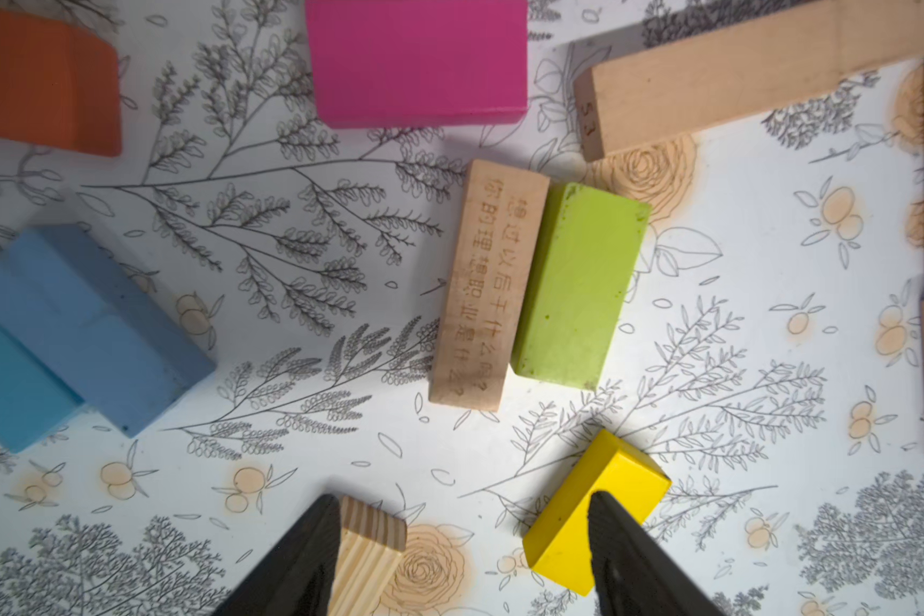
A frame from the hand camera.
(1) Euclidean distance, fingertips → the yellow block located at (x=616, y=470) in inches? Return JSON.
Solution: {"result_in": 2.7}
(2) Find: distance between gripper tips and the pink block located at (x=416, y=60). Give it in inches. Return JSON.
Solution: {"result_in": 4.5}
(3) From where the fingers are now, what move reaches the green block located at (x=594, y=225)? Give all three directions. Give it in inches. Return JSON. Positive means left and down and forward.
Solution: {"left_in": -1.7, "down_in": -2.3, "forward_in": 1.9}
